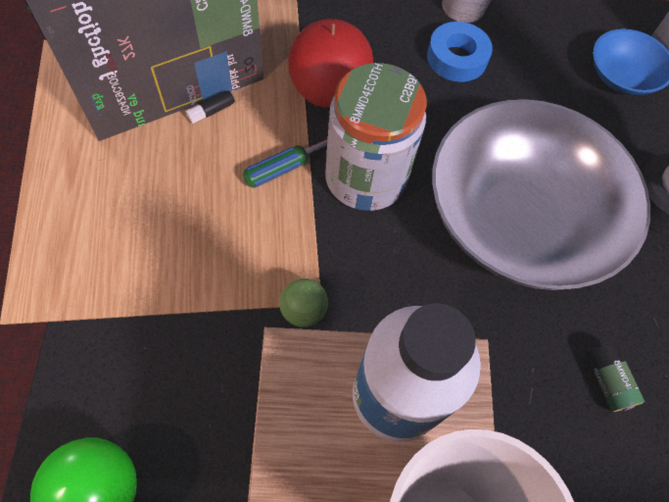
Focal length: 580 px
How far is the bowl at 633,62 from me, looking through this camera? 63.6 cm or so.
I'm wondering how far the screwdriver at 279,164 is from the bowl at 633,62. Roughly 40.8 cm.
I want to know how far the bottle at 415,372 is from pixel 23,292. I'd say 38.4 cm.
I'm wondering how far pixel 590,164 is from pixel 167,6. Looks like 39.7 cm.
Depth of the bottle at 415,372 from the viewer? Close to 24.1 cm.
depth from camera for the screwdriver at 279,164 53.5 cm, roughly.
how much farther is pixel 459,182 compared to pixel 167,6 by 7.2 cm
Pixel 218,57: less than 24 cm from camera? No
